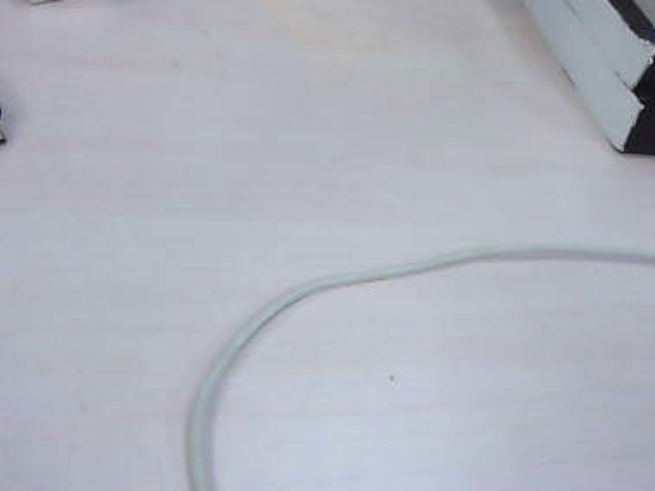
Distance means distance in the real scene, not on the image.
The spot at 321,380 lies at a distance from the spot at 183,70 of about 17.9 centimetres.
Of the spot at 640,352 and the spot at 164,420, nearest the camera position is the spot at 164,420.
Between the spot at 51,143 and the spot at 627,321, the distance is 23.9 centimetres.
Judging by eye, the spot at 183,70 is 37.2 centimetres from the camera.
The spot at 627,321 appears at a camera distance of 31.3 centimetres.
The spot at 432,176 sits 35.6 centimetres from the camera.
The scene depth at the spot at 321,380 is 26.1 centimetres.
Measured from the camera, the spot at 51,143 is 31.6 centimetres away.
